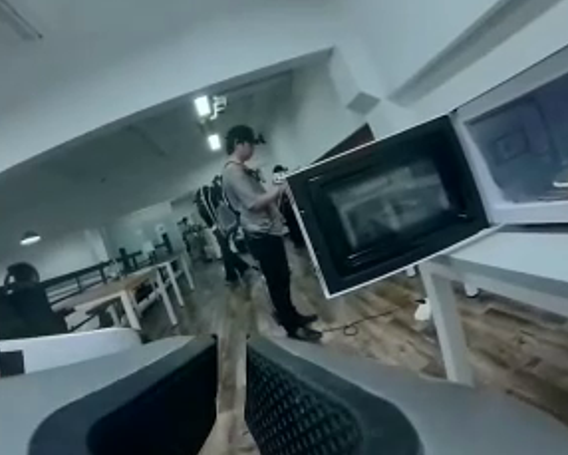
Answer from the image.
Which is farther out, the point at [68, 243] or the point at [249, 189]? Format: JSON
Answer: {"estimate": "point at [68, 243]"}
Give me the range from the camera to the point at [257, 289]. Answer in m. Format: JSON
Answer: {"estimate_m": 3.78}
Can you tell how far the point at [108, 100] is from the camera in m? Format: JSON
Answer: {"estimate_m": 2.27}
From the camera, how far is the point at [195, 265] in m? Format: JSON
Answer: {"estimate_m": 4.80}
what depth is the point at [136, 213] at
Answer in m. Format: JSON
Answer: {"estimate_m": 4.19}
